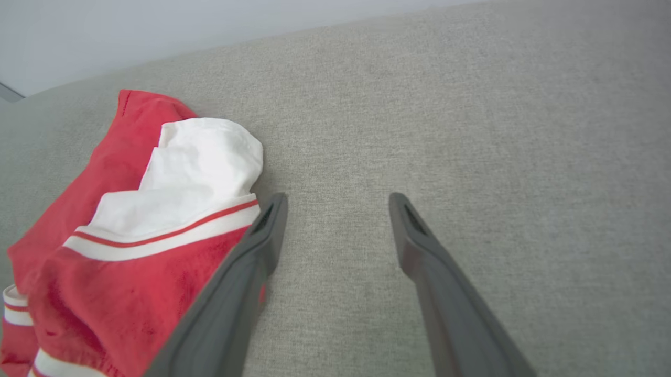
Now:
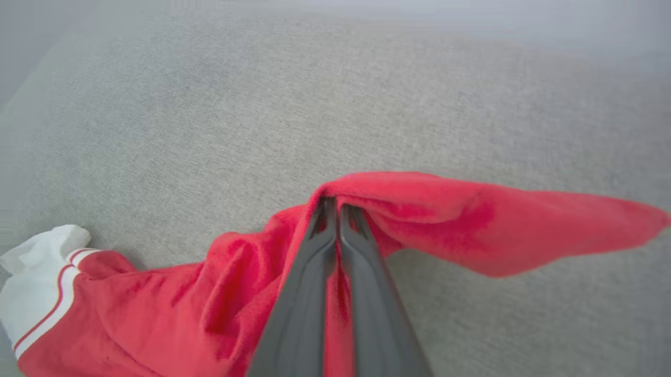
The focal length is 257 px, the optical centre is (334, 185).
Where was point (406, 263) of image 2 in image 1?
hidden
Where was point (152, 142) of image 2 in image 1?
[48, 177]
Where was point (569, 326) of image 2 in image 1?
[360, 160]
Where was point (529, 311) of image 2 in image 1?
[331, 162]
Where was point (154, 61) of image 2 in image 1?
[47, 125]
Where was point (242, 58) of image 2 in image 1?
[117, 97]
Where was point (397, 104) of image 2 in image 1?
[229, 82]
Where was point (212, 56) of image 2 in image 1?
[93, 105]
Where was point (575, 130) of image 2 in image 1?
[346, 54]
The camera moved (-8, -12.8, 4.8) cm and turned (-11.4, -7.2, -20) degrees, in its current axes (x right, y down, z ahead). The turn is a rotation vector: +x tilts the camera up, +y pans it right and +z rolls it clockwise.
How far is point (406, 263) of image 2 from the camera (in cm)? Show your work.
Same point in image 1: hidden, so can't triangulate
Depth by eye ≈ 16.9 cm
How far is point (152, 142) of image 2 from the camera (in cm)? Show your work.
Same point in image 1: (48, 177)
Lens distortion: too large to triangulate
Depth by eye ≈ 24.9 cm
